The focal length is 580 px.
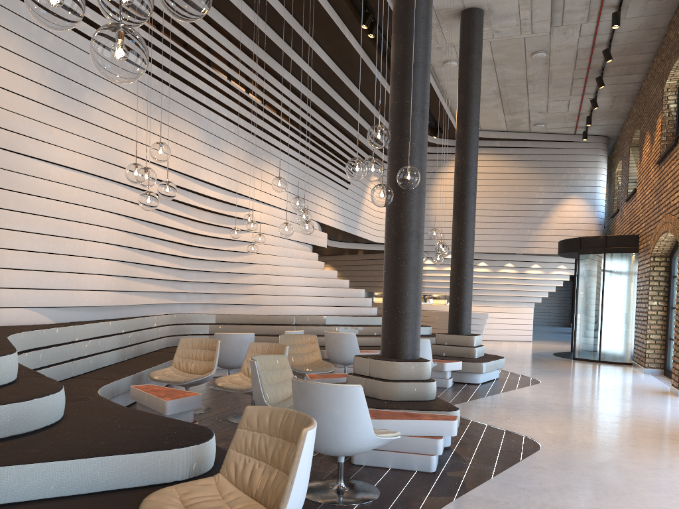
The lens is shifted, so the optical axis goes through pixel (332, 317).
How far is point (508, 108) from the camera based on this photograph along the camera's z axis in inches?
580

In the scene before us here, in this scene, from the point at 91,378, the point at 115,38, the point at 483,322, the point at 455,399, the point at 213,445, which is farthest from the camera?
the point at 483,322

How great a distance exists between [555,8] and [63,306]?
29.3 feet

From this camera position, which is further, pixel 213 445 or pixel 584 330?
pixel 584 330

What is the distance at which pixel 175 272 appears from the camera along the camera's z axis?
8.89 metres

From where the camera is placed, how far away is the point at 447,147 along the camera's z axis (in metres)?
17.2

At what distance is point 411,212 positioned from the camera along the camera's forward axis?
543 centimetres

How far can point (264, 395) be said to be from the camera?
4.59 meters

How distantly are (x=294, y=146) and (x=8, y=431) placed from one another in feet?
30.9

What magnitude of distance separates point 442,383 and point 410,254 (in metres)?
3.53

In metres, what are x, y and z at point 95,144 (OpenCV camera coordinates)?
(-2.58, -1.88, 6.37)

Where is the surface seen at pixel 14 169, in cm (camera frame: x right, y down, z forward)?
(-295, -138, 542)

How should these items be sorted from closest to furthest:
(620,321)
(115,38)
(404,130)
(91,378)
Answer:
(115,38) → (404,130) → (91,378) → (620,321)

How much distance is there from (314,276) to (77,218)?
573 cm

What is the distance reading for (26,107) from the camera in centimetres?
551

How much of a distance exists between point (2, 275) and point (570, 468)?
5.17 m

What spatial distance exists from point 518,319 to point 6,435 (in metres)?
17.7

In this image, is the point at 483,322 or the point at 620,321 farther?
the point at 483,322

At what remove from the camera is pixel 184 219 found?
844cm

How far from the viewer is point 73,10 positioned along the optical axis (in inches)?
68.2

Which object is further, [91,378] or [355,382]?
[91,378]

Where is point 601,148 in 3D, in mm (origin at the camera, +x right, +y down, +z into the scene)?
(7763, -4896, 16868)

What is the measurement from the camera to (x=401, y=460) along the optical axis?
4.38 metres
